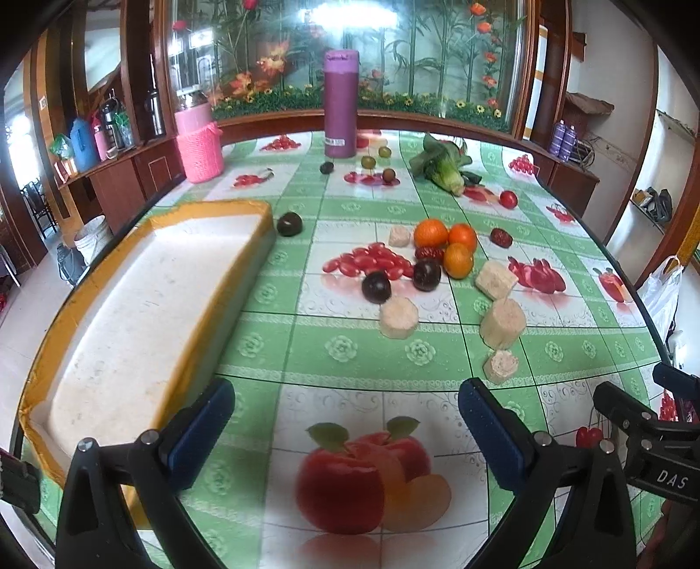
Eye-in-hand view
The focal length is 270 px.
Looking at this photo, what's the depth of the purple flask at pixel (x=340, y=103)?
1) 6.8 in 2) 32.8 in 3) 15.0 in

3

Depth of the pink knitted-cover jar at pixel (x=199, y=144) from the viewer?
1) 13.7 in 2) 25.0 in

1

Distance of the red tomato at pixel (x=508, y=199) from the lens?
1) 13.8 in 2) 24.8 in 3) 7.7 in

1

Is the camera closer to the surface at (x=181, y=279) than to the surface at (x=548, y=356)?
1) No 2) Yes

1

